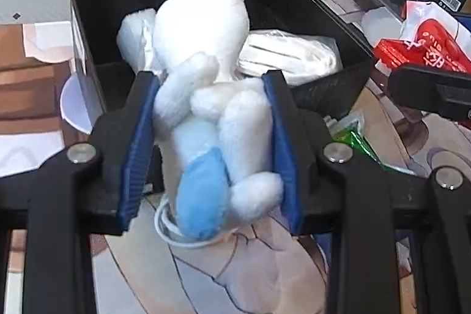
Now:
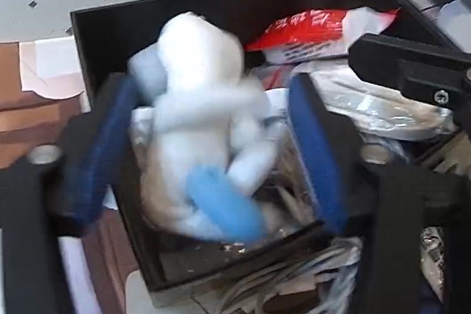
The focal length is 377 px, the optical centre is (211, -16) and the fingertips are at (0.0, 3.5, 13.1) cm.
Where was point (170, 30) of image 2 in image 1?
[167, 6]
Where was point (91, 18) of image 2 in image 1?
out of view
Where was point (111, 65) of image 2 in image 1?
[107, 45]
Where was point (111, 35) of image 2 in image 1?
[106, 17]
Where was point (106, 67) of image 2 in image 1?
[103, 46]
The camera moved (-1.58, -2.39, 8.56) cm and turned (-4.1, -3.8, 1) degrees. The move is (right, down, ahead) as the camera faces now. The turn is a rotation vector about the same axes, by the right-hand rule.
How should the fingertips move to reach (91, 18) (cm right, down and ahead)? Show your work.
In image 1: out of view, so can't triangulate
Depth ≈ 15.9 cm
Right of the camera ≈ -5.3 cm
Down from the camera ≈ 1.5 cm
Offset = (right, down, depth) - fingertips = (-5.3, 1.5, 15.9) - (0.0, 3.5, 13.1) = (-5.3, -2.0, 2.8) cm
Between the fingers? no
